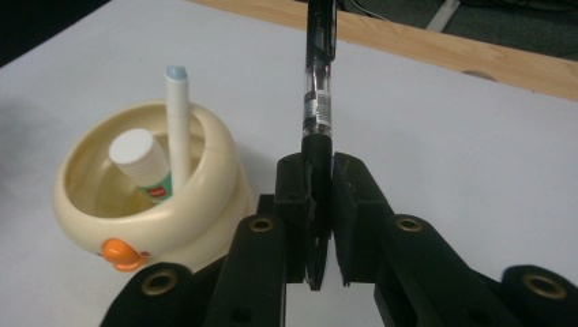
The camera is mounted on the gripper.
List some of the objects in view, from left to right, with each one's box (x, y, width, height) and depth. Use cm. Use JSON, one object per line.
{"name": "cream plastic pen holder", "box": [53, 102, 203, 169], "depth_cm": 17.3}
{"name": "white glue stick", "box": [109, 128, 63, 75], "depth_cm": 16.3}
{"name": "white marker", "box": [165, 65, 26, 128], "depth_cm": 16.6}

